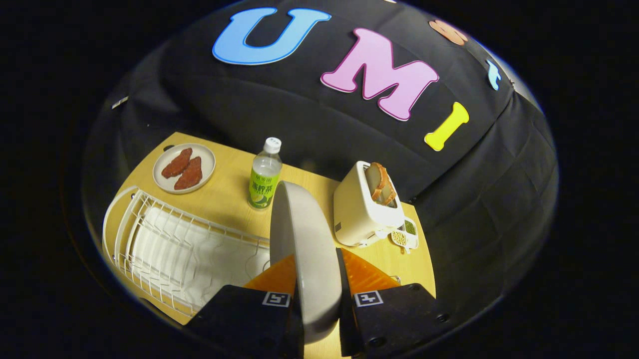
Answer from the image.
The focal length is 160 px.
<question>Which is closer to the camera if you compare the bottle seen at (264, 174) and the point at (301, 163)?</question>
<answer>The bottle seen at (264, 174)</answer>
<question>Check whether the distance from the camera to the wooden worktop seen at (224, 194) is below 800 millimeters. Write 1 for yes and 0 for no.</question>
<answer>1</answer>
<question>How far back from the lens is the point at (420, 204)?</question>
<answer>Approximately 927 millimeters</answer>
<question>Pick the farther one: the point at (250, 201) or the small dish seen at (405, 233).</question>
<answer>The small dish seen at (405, 233)</answer>
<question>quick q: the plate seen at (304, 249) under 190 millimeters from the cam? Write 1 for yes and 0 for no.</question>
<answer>1</answer>
